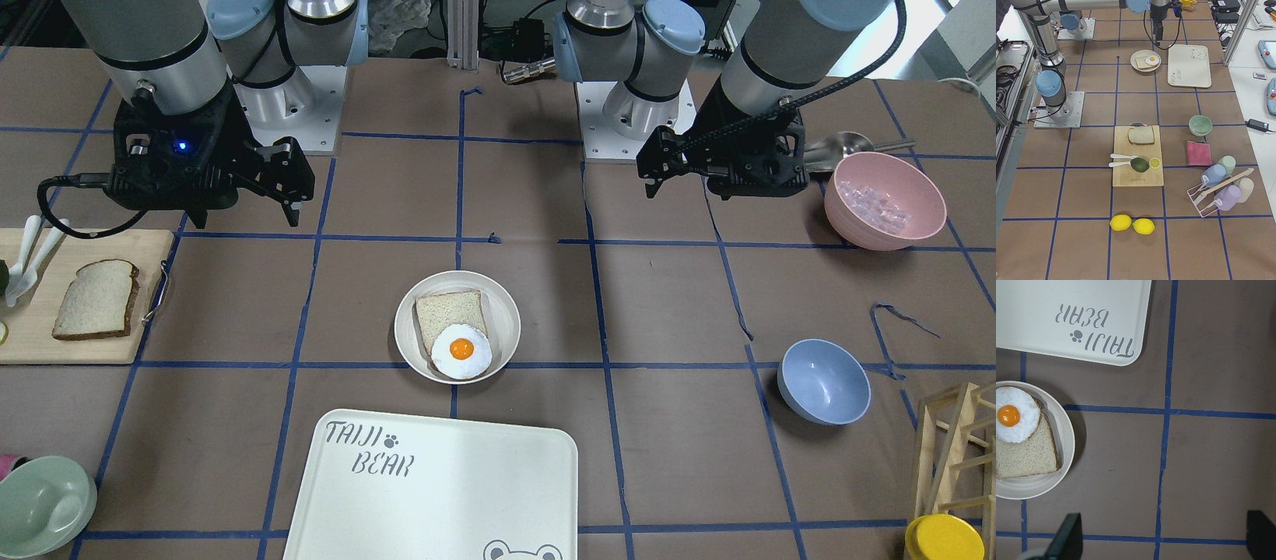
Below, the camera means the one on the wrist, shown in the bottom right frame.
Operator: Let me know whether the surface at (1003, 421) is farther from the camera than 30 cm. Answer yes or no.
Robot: yes
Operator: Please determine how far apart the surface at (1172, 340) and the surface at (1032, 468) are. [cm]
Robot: approx. 31.8 cm
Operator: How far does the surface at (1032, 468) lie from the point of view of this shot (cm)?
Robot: approx. 46.1 cm
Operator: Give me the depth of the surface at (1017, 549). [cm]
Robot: approx. 50.4 cm
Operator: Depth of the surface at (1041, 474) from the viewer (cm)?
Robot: approx. 47.8 cm
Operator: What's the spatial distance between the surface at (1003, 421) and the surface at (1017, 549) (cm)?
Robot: approx. 24.5 cm
